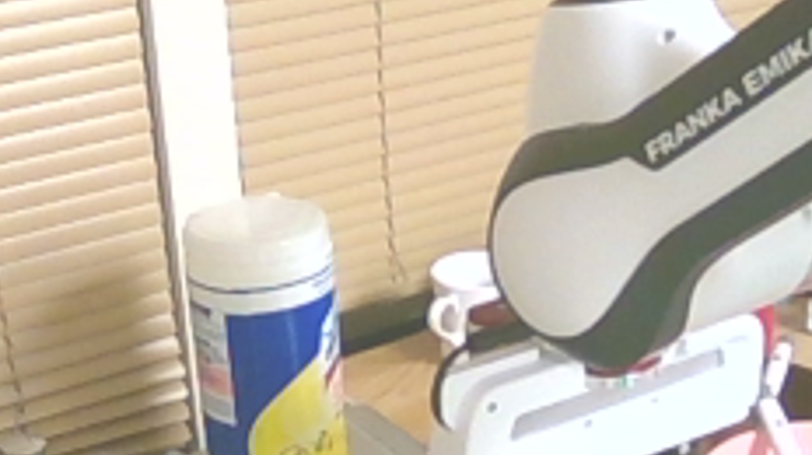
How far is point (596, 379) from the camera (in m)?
0.700
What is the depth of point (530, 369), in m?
0.686
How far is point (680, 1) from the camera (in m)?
0.620
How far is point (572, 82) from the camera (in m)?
0.635
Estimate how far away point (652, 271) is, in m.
0.516
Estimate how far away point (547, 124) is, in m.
0.652
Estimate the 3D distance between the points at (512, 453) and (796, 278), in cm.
18.0
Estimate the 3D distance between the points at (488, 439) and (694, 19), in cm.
22.2
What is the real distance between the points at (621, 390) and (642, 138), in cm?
24.3
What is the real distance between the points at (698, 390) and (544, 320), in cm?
22.3
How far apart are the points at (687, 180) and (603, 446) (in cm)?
26.0
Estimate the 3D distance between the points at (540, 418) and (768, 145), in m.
0.261
